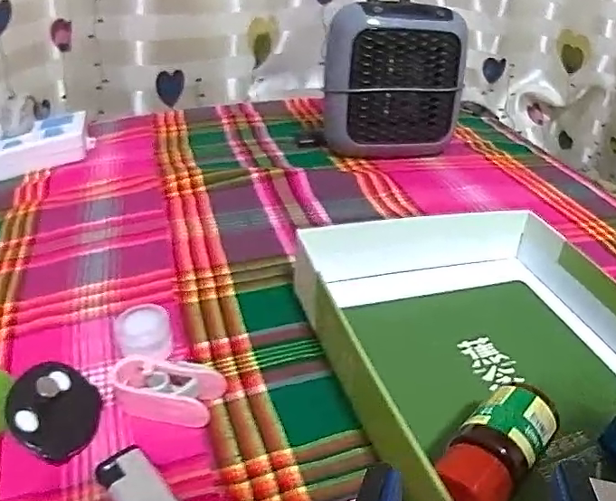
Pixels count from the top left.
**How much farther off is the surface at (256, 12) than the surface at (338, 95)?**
0.257 m

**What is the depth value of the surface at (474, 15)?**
0.764 m

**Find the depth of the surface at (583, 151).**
0.892 m

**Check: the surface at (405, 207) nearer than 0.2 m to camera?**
Nope

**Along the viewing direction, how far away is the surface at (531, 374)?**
0.243 m

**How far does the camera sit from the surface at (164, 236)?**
0.357 m

